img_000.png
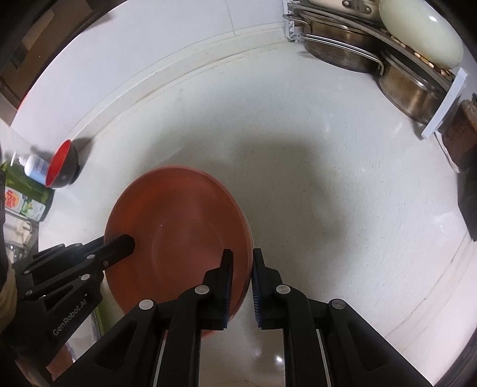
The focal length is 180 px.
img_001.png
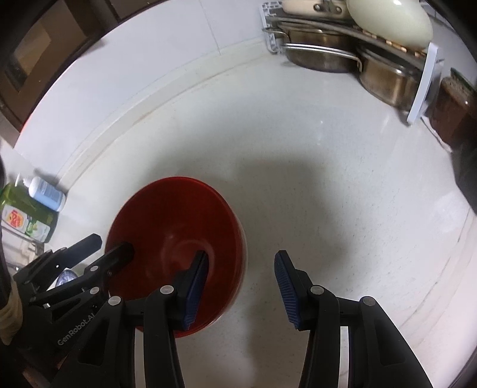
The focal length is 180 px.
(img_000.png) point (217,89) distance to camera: 27.2 cm.
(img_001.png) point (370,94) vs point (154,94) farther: Point (154,94).
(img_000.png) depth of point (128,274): 12.1 cm.
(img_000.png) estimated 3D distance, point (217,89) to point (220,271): 29.8 cm.
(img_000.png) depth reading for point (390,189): 16.4 cm.
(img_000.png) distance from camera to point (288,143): 20.8 cm.
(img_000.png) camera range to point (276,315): 6.4 cm.
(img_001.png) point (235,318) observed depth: 14.8 cm.
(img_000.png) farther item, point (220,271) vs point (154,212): Point (154,212).
